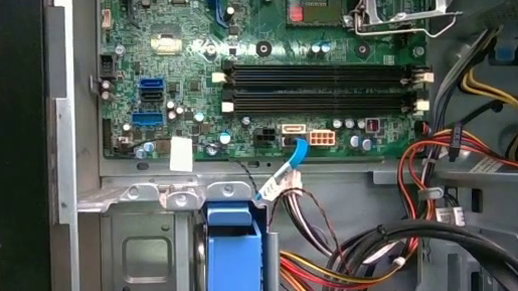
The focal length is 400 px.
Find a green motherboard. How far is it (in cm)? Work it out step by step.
Position in the image: (229, 46)
Edge pixels: (100, 43), (424, 43)
Apparent size = 424 - 100 = 324 px
Real size ≈ 24.1 cm
Depth = focal length × real size / apparent size = 400 × 24.1 / 324 = 29.8 cm
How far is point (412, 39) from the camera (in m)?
0.296
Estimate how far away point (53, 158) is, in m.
0.136
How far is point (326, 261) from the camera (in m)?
0.304
